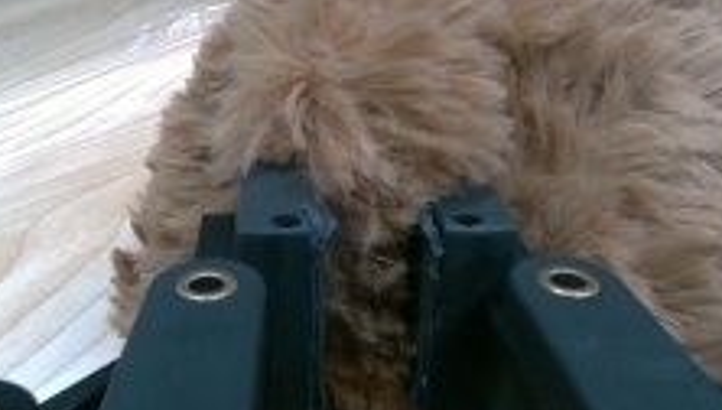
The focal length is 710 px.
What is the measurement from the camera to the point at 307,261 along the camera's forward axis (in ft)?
0.28

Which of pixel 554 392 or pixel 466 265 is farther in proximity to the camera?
pixel 466 265

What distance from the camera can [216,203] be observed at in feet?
0.35

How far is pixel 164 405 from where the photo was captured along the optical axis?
0.06m

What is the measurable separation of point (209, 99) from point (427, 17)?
39 mm

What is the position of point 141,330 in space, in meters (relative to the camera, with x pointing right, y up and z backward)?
(-0.022, -0.012, -0.068)

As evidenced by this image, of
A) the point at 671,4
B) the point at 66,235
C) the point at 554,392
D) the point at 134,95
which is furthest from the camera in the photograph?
the point at 134,95

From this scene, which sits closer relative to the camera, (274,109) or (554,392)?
(554,392)

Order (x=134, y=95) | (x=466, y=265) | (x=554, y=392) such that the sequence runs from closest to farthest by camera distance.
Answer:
1. (x=554, y=392)
2. (x=466, y=265)
3. (x=134, y=95)

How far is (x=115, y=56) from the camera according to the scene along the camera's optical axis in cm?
27.3

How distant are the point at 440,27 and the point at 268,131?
0.095ft

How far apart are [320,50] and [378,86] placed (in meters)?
0.01

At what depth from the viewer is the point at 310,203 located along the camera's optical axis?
0.09m

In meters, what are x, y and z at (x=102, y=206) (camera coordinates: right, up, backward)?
(-0.081, 0.000, -0.215)

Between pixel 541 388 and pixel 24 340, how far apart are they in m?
0.15

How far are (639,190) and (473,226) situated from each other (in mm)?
28

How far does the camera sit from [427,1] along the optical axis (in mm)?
106

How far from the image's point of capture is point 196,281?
0.256 ft

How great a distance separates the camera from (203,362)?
2.53 inches

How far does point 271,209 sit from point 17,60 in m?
0.22

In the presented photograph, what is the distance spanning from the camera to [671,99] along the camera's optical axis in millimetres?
105

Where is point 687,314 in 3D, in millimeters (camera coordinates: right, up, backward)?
(44, -15, -100)

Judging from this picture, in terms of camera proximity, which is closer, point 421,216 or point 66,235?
point 421,216
